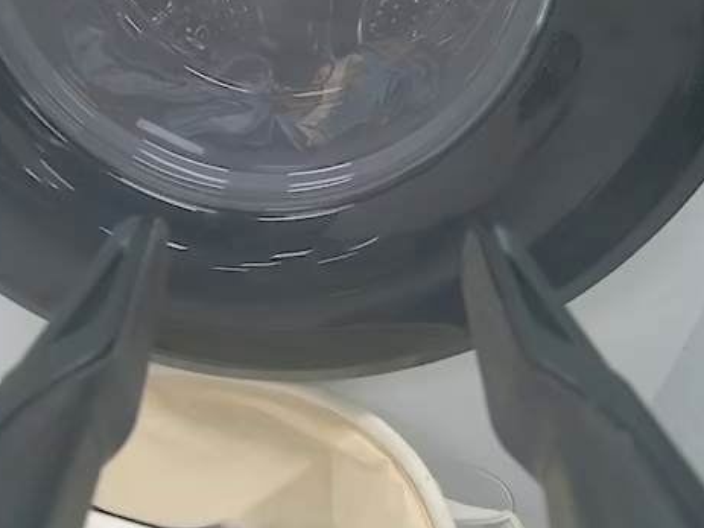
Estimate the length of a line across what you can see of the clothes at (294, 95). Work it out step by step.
True size ≈ 21.0 cm
Endpoints: (79, 79), (424, 105)
Apparent size = sqrt((424 - 79)^2 + (105 - 79)^2) = 346 px
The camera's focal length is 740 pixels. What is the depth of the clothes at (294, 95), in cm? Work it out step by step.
Depth = focal length * true size / apparent size = 740 * 21.0 / 346 = 44.9 cm
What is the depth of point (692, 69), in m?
0.338
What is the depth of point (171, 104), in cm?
45.5
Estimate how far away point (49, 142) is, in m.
0.421
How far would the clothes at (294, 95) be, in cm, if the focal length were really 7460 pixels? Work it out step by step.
Depth = focal length * true size / apparent size = 7460 * 21.0 / 346 = 452.8 cm
